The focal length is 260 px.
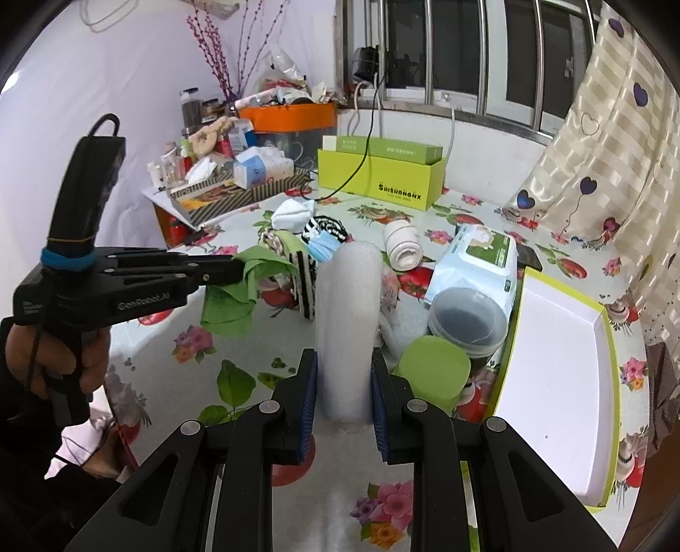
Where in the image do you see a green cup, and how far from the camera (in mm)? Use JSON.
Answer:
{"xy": [434, 370], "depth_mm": 156}

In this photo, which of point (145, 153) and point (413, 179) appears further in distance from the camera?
point (145, 153)

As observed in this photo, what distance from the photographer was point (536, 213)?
465mm

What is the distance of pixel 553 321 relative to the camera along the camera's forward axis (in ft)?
0.836

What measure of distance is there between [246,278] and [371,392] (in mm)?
130

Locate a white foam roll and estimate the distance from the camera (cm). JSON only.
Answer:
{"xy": [349, 306], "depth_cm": 11.5}

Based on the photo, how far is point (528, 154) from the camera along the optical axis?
417 mm

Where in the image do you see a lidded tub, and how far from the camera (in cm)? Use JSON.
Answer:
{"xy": [468, 319], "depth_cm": 19.5}

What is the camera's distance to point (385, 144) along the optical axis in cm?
46.0

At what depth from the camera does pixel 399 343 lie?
248mm

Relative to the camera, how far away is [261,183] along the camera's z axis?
59.1 centimetres

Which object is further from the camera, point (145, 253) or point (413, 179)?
point (413, 179)

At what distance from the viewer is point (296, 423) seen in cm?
7.4

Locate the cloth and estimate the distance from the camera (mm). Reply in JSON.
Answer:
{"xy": [225, 306], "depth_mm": 192}

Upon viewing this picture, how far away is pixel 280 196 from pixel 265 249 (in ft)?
1.297

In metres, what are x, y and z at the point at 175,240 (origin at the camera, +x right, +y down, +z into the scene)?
(-0.684, -0.204, 0.929)

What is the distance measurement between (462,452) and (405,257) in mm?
281

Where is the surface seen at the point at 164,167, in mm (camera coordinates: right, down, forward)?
(-557, -387, 633)

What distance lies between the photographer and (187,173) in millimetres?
664

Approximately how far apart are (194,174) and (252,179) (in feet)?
0.822

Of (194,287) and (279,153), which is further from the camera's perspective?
(279,153)
